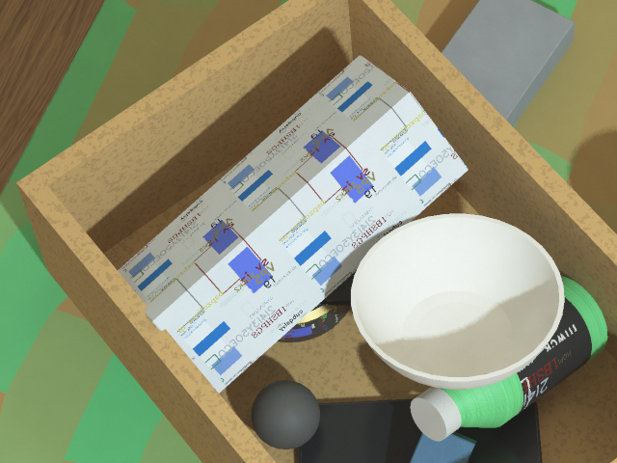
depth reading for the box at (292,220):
1.33m
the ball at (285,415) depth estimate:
1.37m
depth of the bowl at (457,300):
1.37m
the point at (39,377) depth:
1.45m
